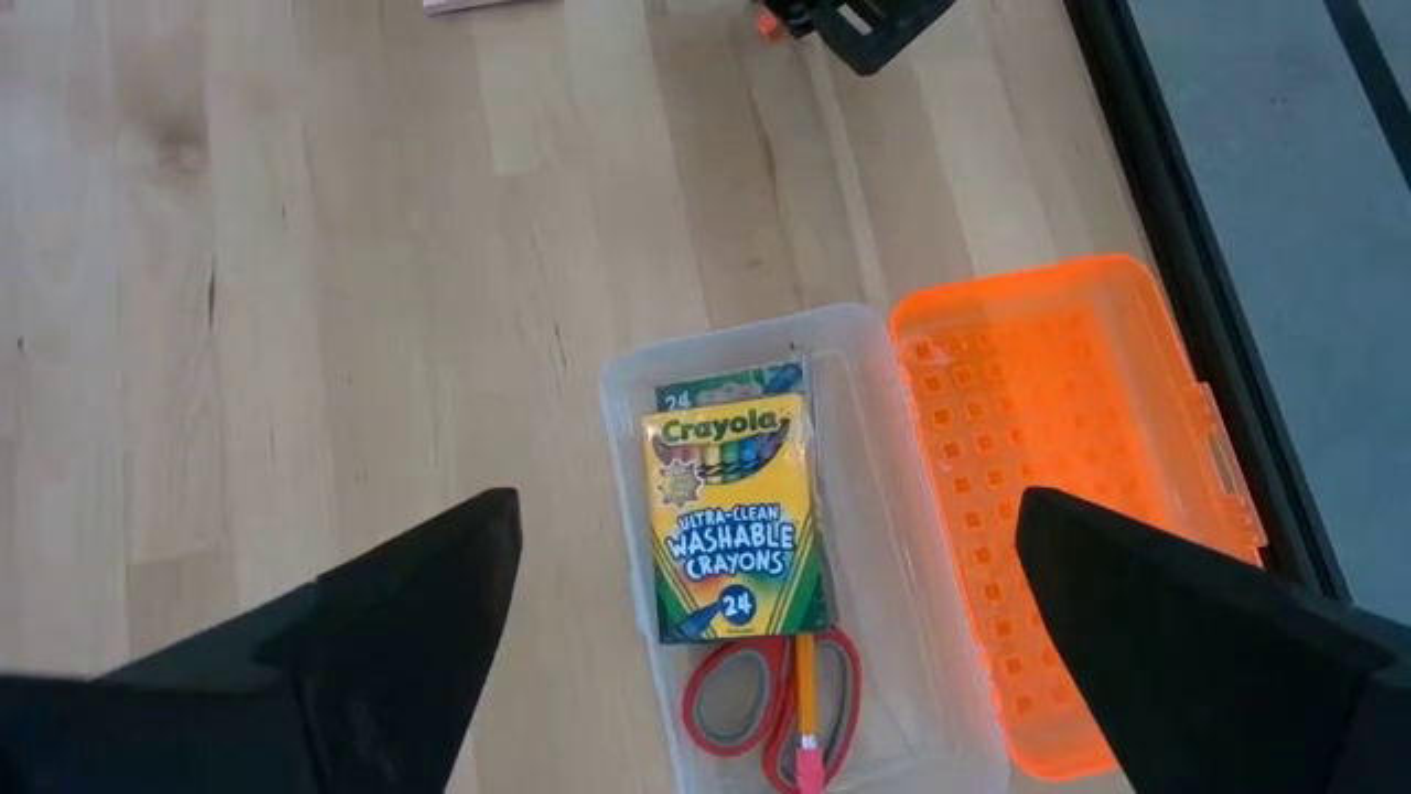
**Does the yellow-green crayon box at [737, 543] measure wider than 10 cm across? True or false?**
False

